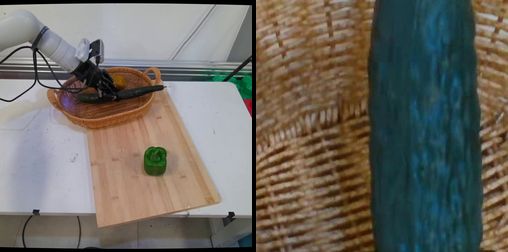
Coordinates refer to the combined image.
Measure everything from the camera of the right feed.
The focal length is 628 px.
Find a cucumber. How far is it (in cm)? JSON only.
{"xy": [425, 138], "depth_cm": 16.1}
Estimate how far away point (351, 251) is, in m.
0.248
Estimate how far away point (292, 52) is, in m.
0.265
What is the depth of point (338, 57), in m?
0.269
